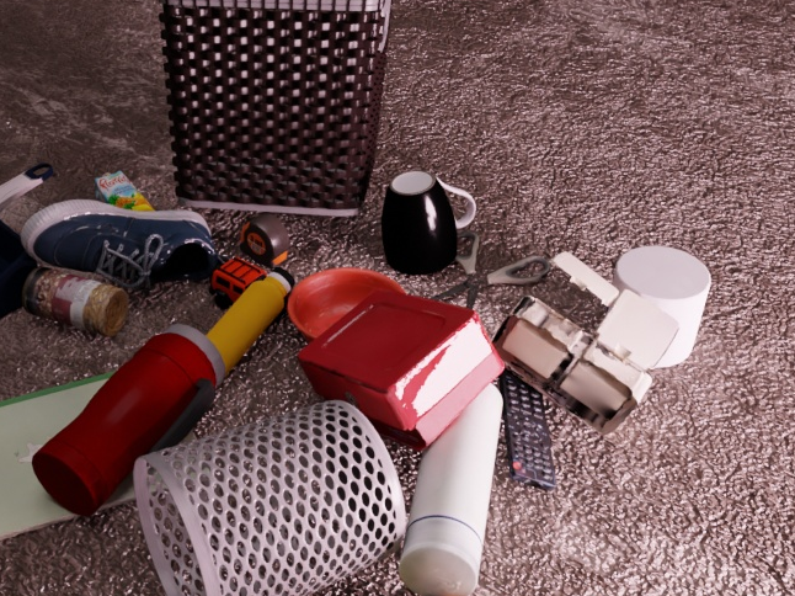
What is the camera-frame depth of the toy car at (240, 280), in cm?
124.8
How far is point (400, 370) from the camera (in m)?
1.021
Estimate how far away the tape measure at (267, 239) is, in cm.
131.9
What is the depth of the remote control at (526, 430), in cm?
108.7
